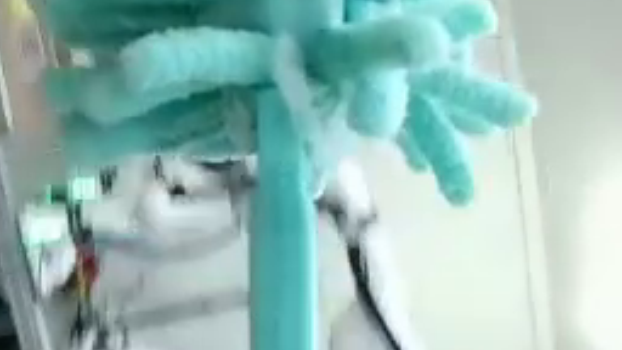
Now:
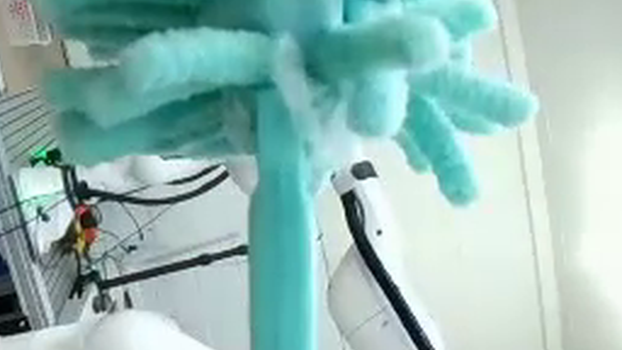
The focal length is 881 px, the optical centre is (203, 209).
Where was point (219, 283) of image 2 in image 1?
[221, 334]
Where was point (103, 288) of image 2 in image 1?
[103, 334]
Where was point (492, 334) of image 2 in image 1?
out of view
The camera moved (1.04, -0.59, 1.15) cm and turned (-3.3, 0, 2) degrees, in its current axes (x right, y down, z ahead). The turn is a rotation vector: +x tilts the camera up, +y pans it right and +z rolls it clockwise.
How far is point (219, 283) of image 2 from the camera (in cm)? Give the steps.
Same point in image 1: (221, 334)
Lens distortion: small
Without the rotation = (221, 334) rotated by (3.3, 0, -2) degrees = (224, 282)
Parallax in x = 224 - 219 = 5 px, too small to triangulate
Depth by eye ≈ 381.0 cm
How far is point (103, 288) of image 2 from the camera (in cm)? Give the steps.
Same point in image 1: (103, 334)
Lens distortion: small
Without the rotation = (103, 334) rotated by (3.3, 0, -2) degrees = (107, 286)
Parallax in x = 107 - 103 = 4 px, too small to triangulate
Depth by eye ≈ 270.7 cm
